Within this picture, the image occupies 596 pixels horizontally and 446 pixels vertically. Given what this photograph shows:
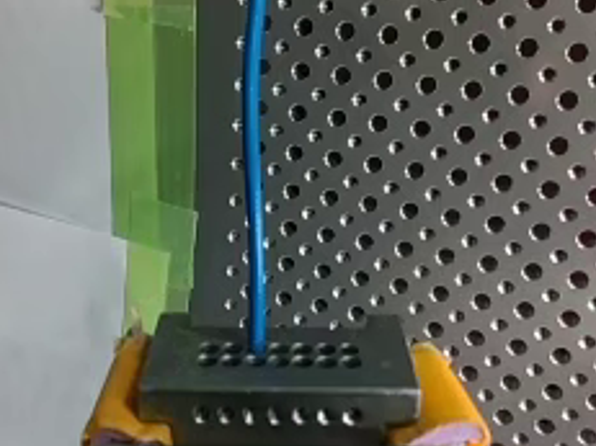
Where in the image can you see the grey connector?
(274, 372)

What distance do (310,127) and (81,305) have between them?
18.6 centimetres

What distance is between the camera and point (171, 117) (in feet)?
1.322

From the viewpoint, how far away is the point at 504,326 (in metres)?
0.382

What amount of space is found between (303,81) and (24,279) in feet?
0.727

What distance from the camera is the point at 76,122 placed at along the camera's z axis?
0.423 metres

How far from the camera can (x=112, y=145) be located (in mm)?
419

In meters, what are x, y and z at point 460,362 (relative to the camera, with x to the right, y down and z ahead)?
(0.083, 0.071, 0.396)

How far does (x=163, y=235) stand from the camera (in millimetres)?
426

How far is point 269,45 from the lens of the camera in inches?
14.74

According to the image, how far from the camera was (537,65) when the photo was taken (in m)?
0.343

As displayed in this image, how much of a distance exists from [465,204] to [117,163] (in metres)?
0.186

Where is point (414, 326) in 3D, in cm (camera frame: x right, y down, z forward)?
(5.9, 5.3, 39.8)

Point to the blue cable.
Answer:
(256, 117)

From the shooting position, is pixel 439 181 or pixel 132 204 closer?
pixel 439 181

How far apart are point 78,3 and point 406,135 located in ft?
0.595

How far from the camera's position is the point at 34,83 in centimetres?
42.5

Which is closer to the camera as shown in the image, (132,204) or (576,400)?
(576,400)

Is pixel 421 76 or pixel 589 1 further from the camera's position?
pixel 421 76
